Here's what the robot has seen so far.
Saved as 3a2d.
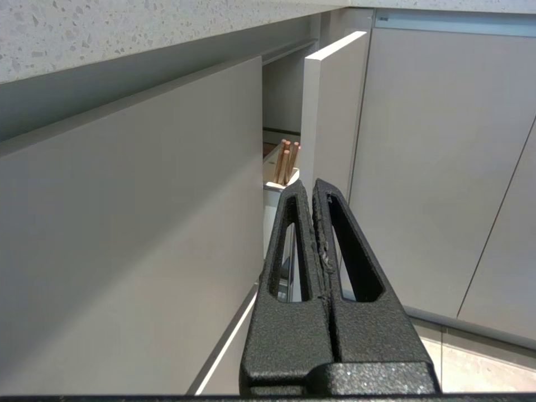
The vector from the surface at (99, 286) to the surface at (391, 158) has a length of 662 mm.
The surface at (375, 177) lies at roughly 809 mm from the camera.
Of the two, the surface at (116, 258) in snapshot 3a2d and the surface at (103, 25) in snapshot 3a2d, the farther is the surface at (116, 258) in snapshot 3a2d.
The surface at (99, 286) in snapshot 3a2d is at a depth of 256 mm.
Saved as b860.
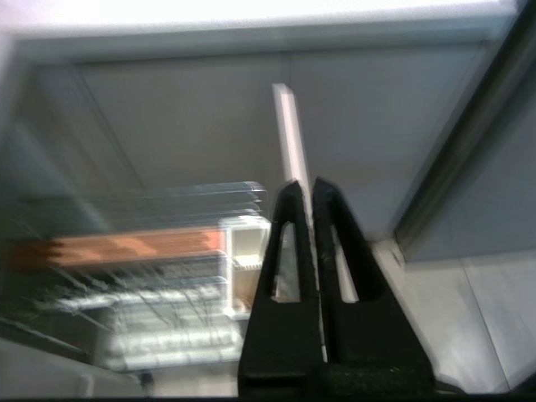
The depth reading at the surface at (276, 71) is 583 mm.
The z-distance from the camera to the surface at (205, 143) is 692 mm.
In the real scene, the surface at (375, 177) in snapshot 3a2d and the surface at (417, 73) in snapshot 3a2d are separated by 231 mm, point to point.
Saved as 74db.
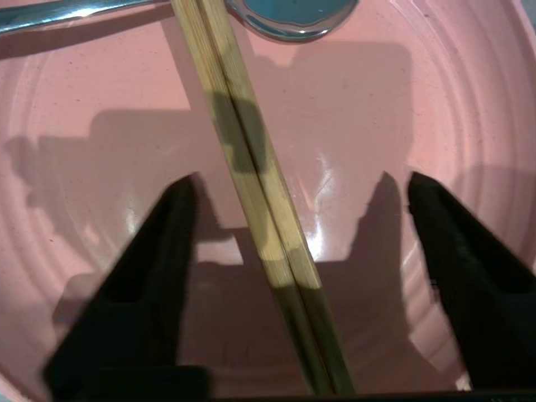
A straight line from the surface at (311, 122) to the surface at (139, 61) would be 62 mm long.
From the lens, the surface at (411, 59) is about 154 mm away.
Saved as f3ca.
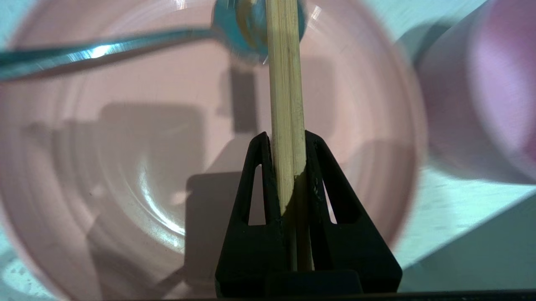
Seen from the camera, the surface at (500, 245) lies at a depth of 414 mm.
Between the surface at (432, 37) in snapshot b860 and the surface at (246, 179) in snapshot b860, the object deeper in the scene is the surface at (246, 179) in snapshot b860.
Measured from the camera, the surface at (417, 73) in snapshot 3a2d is 678 mm away.
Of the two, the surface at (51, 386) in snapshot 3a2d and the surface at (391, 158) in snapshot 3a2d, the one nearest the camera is the surface at (51, 386) in snapshot 3a2d.
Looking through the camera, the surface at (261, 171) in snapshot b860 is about 788 mm away.
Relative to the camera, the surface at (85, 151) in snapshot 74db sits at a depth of 119 mm.
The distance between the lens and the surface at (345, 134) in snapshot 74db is 131 mm.
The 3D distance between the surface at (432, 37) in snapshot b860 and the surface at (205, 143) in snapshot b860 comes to 428 mm.
